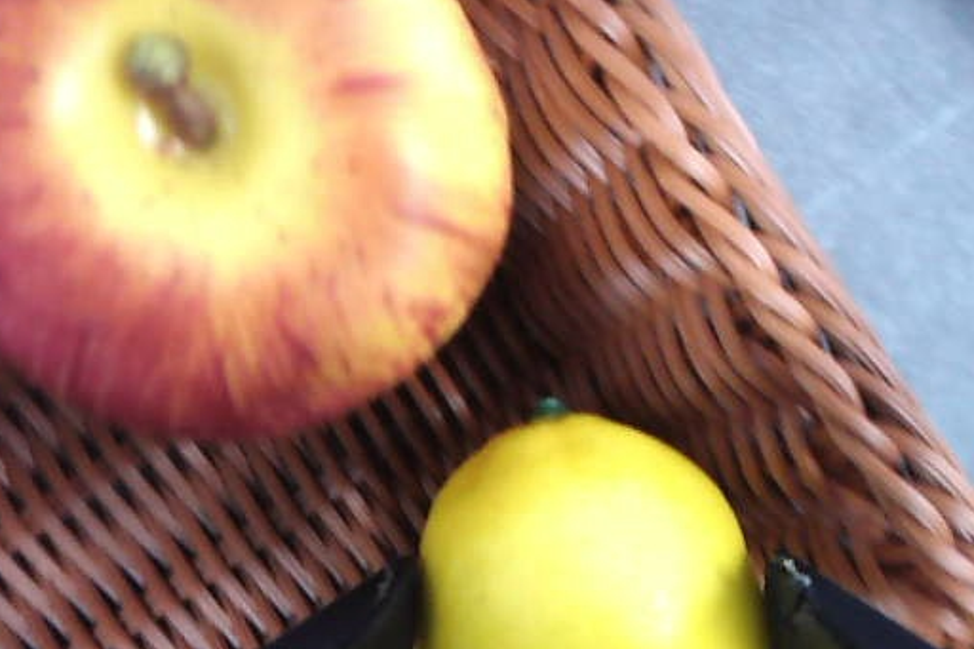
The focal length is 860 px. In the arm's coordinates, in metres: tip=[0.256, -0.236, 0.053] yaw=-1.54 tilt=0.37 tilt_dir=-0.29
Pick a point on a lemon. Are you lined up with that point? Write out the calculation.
Lemon: at (590, 644)
Spot straight below the gripper: (594, 583)
Error right in the image ≈ -0.003 m
Error up in the image ≈ -0.003 m
Image right, in the arm's axes = (cos(yaw), sin(yaw)) = (cos(-1.54), sin(-1.54)) = (0.031, -1.000)
Image up, in the arm's axes = (-sin(yaw), cos(yaw)) = (1.000, 0.031)
Move = error right · image right + error up · image up = -0.003 · (0.031, -1.000) + (-0.003) · (1.000, 0.031) = (-0.003, 0.003) m
New position = tip + move = (0.256, -0.236) + (-0.003, 0.003) = (0.253, -0.233) m
Length of the move = √((-0.003)² + 0.003²) = 0.004 m
Lined up (within 0.02 m)? 0.004 < 0.02, so yes
